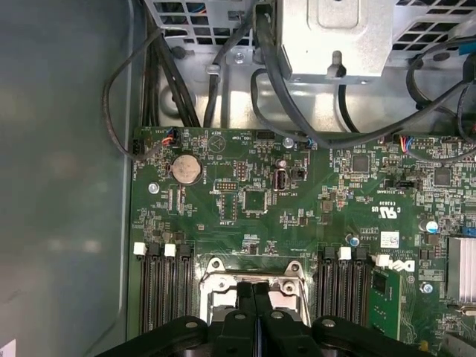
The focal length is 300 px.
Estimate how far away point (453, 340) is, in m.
0.18
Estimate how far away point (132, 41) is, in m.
0.20
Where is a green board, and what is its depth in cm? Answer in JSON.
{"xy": [336, 196], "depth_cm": 20.8}
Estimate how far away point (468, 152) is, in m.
0.19
